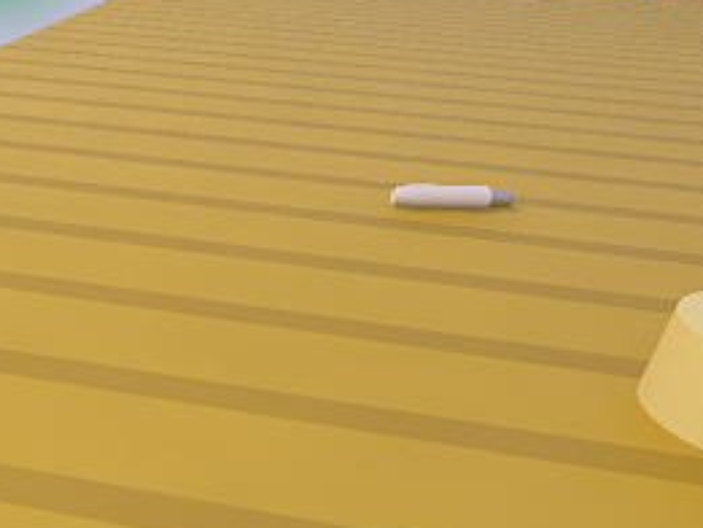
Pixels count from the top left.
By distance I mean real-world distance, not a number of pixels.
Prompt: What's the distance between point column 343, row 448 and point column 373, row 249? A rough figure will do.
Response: 0.12 metres

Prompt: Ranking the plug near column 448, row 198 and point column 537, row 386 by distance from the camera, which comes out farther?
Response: the plug near column 448, row 198

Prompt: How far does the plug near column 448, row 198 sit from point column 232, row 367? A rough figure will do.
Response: 0.16 metres

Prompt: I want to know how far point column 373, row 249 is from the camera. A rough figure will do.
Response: 0.29 metres

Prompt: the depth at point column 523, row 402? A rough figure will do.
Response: 0.21 metres

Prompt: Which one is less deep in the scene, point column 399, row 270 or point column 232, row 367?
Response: point column 232, row 367

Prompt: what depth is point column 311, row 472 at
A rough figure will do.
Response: 0.16 metres

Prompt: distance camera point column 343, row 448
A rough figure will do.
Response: 0.18 metres

